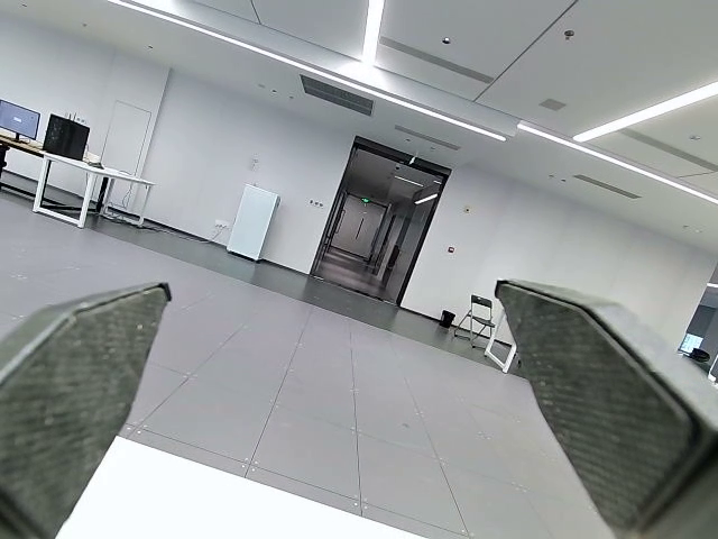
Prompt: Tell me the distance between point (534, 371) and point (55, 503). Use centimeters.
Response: About 10.2 cm.

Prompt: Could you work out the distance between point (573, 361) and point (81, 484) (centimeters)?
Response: Somewhere around 10.2 cm.

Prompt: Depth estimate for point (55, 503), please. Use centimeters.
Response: It's roughly 6.2 cm from the lens.

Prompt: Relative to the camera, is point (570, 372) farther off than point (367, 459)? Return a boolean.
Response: false

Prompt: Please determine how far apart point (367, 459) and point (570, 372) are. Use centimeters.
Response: Best guess: 162.0 cm.

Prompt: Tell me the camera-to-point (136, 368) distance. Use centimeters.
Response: The depth is 8.6 cm.

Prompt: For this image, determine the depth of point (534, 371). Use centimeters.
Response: I'd estimate 8.1 cm.

